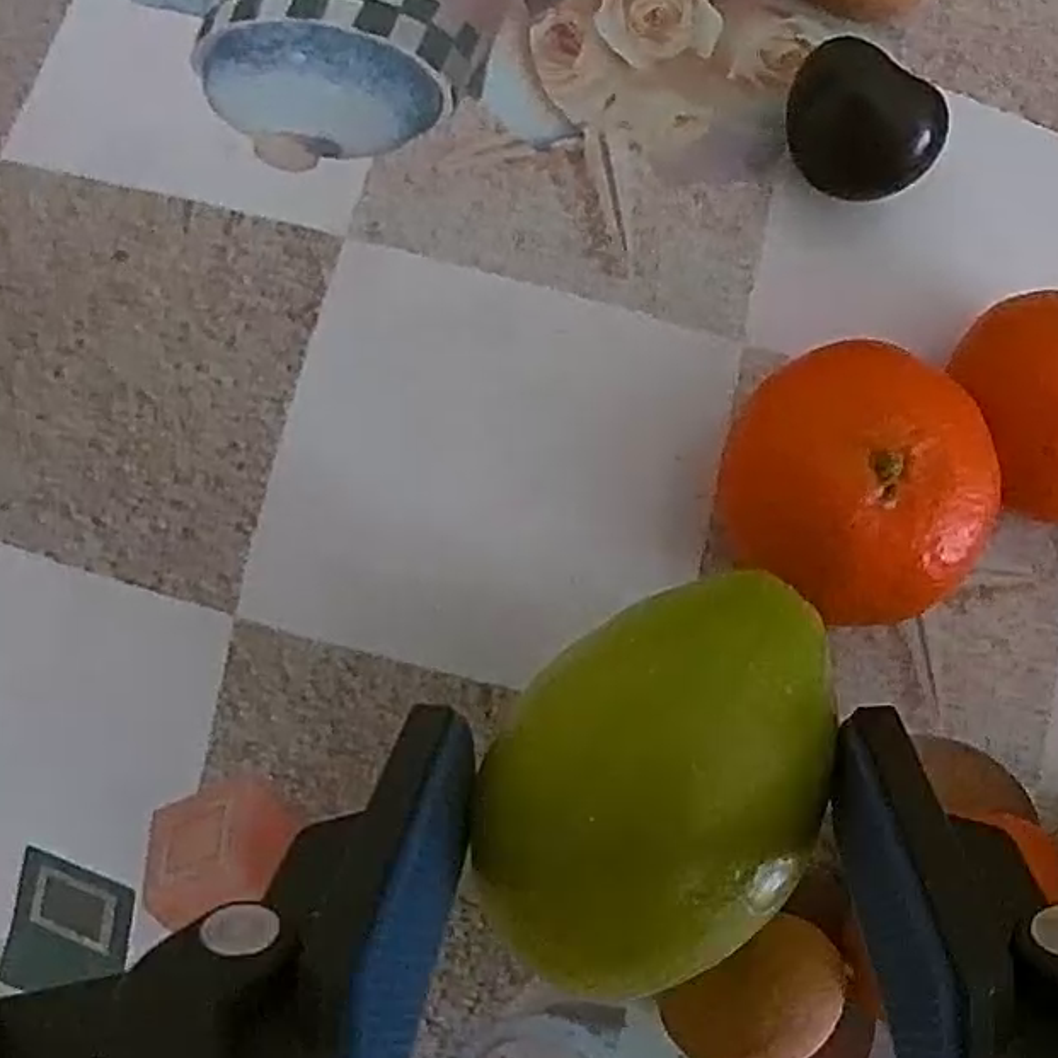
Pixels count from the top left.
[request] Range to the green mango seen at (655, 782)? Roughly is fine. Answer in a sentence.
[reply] The camera sees the green mango seen at (655, 782) at a depth of 4 inches.
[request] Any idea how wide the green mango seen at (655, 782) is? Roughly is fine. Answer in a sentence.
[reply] The real width of the green mango seen at (655, 782) is roughly 2 inches.
